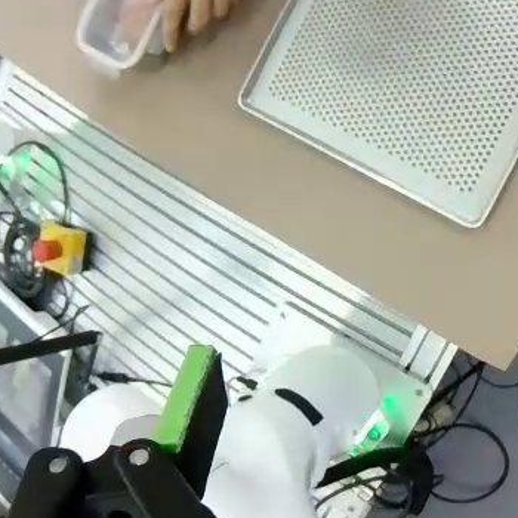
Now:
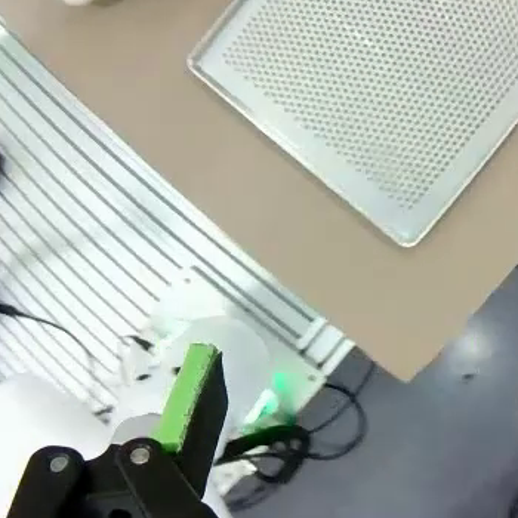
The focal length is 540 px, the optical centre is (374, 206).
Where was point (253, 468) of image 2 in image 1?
[370, 493]
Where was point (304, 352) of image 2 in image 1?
[408, 369]
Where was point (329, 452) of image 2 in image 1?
[474, 493]
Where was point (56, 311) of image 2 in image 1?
[166, 370]
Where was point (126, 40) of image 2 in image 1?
[181, 96]
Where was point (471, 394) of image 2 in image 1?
out of view
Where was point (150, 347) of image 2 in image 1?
[255, 384]
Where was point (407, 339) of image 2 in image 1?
[495, 325]
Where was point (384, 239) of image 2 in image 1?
[451, 226]
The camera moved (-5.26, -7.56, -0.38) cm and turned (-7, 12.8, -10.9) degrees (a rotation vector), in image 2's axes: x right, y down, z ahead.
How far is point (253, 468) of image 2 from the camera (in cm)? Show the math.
Same point in image 1: (370, 493)
Lens distortion: too large to triangulate
Depth ≈ 68.8 cm
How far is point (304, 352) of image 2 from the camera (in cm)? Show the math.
Same point in image 1: (408, 369)
Lens distortion: small
Corrected for the turn = (408, 369) rotated by (7, -12.8, 10.9) degrees = (263, 293)
Parallax in y = 293 - 352 = -59 px
Pixels from centre = 293 - 206 = 87 px
Depth = (focal length · move down - pixels from centre · move ahead) / parallax = (540 · (-7.56) - 87 · (-0.38)) / (-59) = (-4082.4 - (-33.06)) / (-59) = -4049.34 / (-59) = 68.6 cm
